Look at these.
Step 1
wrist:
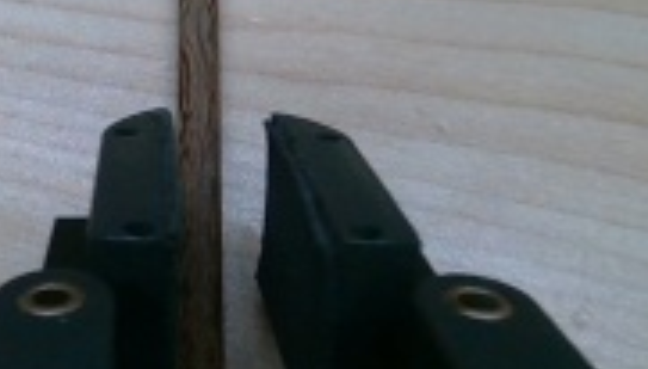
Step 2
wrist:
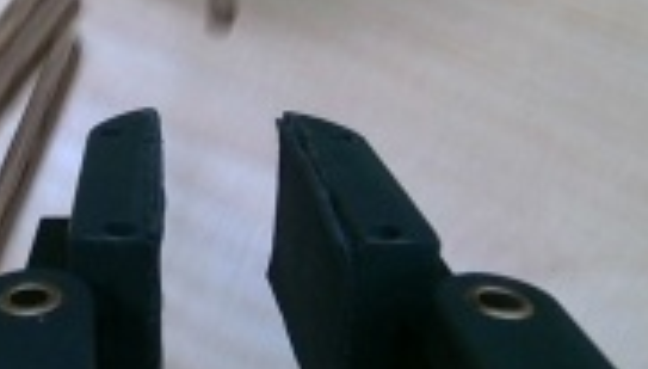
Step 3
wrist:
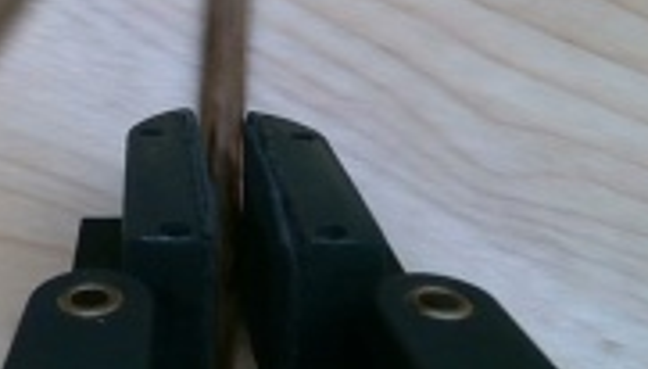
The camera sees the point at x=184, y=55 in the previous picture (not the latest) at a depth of seven inches.
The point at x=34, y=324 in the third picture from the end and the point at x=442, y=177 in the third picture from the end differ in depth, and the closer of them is the point at x=34, y=324 in the third picture from the end.
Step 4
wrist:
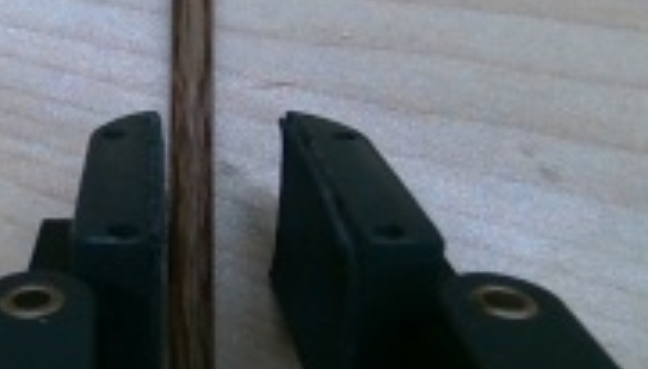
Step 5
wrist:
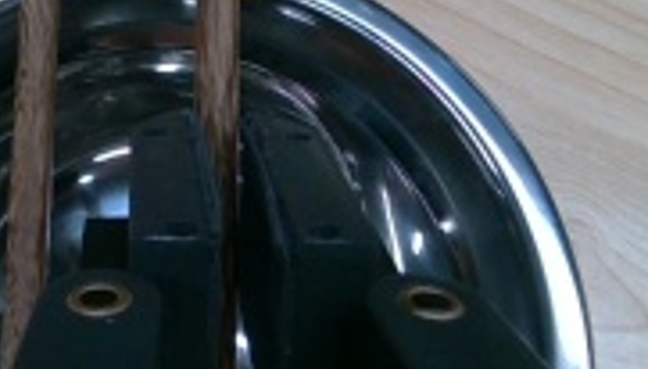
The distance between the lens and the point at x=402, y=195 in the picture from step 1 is five inches.
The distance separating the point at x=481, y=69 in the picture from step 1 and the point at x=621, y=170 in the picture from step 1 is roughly one inch.
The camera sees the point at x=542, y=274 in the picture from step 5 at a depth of six inches.
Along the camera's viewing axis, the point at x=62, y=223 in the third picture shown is four inches out.
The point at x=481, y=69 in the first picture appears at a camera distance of five inches.
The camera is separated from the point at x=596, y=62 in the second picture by eight inches.
